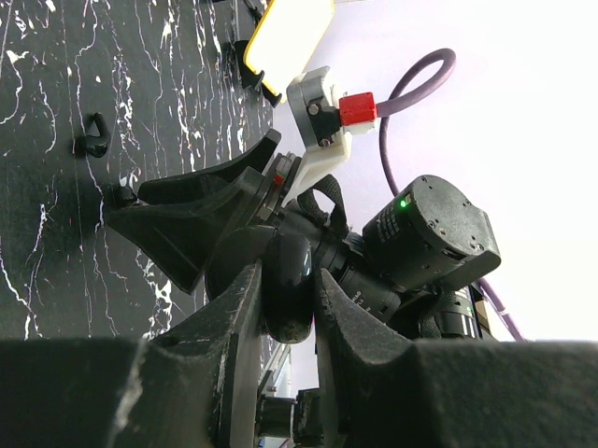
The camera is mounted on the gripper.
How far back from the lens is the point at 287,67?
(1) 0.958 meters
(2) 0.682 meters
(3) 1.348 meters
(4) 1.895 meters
2
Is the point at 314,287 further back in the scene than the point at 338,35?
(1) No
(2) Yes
1
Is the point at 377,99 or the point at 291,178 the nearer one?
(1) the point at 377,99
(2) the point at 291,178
2
